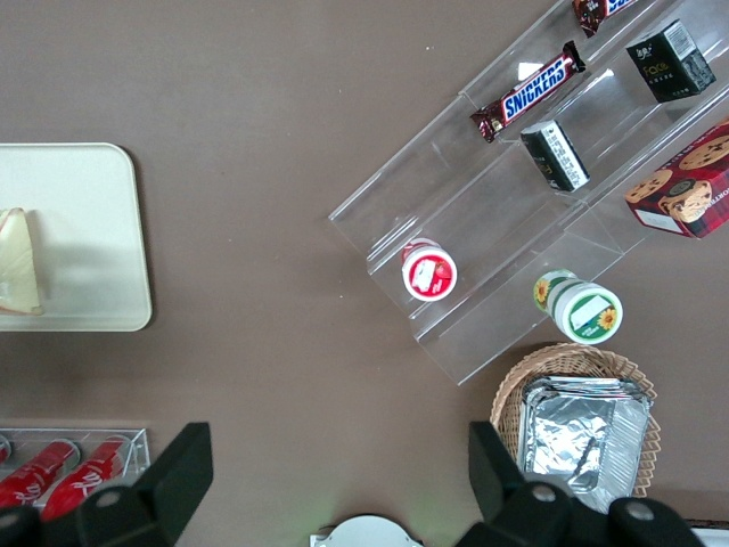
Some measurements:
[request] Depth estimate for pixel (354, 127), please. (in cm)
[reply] 57.3 cm
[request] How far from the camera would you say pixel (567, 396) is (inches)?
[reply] 23.2 in
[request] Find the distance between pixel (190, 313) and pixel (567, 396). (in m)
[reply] 0.524 m
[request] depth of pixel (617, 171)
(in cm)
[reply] 55.6 cm
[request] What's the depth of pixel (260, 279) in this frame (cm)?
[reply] 62.6 cm
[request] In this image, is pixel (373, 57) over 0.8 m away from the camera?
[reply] nope
